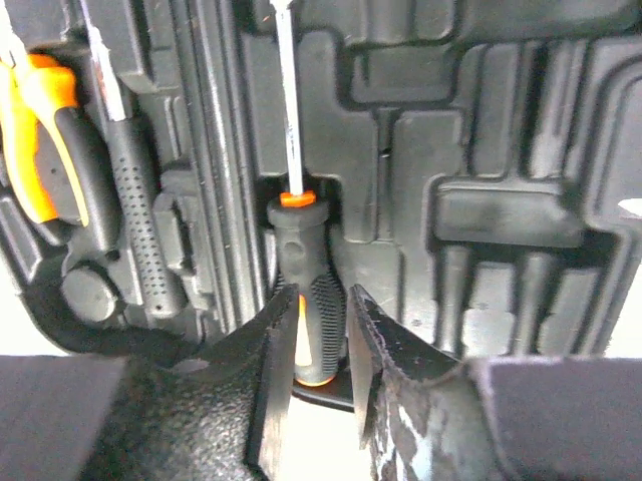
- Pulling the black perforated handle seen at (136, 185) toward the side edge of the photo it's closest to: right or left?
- Left
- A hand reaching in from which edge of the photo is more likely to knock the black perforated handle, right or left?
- Left
